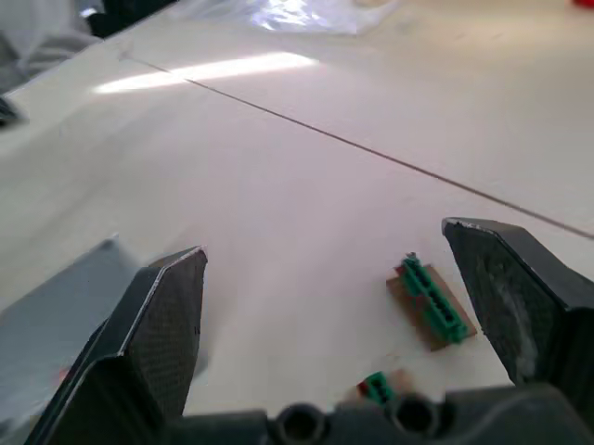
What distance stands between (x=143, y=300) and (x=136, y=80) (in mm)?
476

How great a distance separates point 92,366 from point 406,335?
0.15 metres

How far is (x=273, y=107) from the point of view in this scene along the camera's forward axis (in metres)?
0.36

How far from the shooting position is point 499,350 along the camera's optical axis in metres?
0.08

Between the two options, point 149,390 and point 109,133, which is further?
point 109,133

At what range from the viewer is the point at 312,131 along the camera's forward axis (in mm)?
318

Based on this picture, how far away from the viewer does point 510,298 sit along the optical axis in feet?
0.24

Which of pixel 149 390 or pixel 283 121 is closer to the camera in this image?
pixel 149 390

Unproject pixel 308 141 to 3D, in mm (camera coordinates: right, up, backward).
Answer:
(9, 67, -308)

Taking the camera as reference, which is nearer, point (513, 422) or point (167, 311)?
point (513, 422)

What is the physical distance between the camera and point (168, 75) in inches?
17.96

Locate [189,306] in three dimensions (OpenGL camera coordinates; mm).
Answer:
(-25, -20, -86)

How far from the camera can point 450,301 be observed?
18.1 cm

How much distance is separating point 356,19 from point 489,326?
473 mm

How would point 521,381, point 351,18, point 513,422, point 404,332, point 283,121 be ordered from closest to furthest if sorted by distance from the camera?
point 513,422, point 521,381, point 404,332, point 283,121, point 351,18

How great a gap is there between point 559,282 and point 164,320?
0.238 feet

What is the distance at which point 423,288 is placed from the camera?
17.6 cm

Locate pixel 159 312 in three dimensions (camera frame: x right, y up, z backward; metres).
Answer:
(-0.027, -0.018, -0.070)

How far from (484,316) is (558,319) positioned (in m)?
0.03

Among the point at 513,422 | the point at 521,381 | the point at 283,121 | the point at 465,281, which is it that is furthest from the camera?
the point at 283,121

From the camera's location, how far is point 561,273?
0.06 meters

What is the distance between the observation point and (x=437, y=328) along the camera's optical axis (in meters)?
0.17

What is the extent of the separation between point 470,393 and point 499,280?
31 millimetres
